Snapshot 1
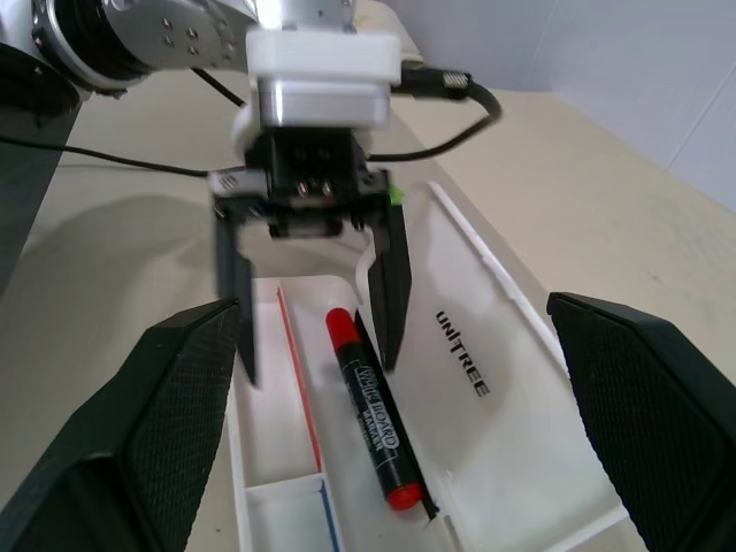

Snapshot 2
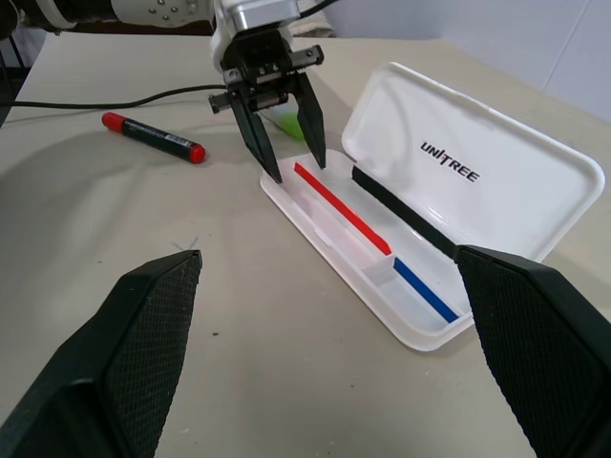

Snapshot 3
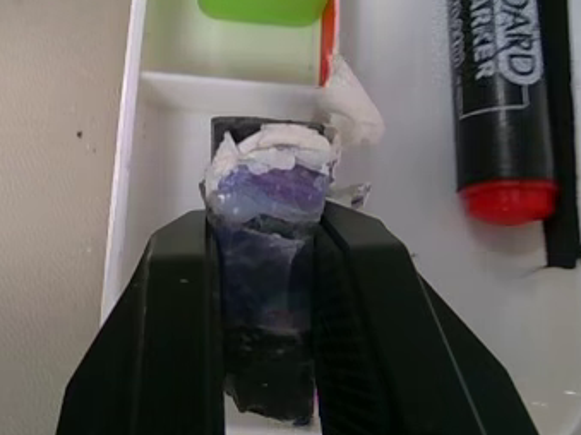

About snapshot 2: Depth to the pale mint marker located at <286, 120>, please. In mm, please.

426

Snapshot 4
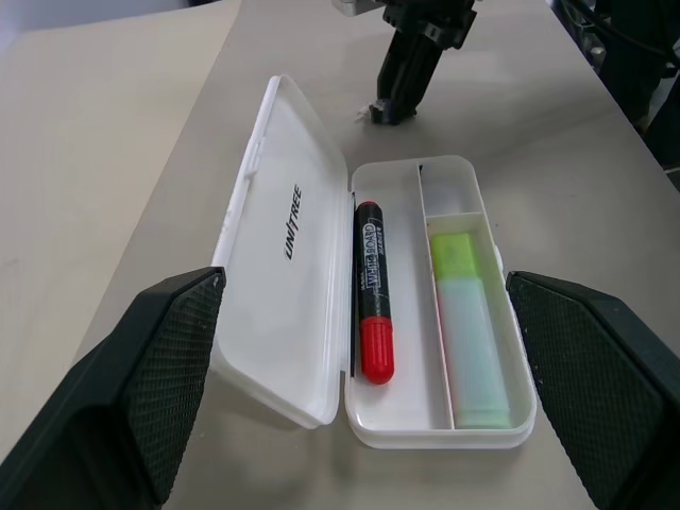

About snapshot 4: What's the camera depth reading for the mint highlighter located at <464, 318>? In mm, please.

222

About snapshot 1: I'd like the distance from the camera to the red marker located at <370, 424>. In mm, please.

238

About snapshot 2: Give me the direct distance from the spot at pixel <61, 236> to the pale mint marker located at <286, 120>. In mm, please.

254

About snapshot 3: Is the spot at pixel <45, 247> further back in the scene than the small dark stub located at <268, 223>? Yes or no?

Yes

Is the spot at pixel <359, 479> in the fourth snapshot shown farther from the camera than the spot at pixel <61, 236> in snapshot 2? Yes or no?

No

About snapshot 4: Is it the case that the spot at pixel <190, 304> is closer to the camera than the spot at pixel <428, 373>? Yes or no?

Yes

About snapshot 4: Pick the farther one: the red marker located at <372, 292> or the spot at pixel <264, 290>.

red marker located at <372, 292>

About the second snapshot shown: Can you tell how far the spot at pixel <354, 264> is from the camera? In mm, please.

267

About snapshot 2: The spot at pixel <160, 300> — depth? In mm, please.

75

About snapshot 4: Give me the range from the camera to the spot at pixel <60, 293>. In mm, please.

292

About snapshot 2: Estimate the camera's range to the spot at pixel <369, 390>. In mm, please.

208

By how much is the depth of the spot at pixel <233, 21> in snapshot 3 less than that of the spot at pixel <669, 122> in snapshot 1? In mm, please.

485

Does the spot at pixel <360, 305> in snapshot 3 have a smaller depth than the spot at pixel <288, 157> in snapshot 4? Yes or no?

Yes

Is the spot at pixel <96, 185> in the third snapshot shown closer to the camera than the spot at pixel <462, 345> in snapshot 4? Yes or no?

Yes

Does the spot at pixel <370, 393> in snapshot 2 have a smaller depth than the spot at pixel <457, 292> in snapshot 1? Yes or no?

Yes

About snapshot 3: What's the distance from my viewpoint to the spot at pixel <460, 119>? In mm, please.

137

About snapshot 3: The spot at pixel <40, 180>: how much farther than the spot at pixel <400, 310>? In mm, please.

60

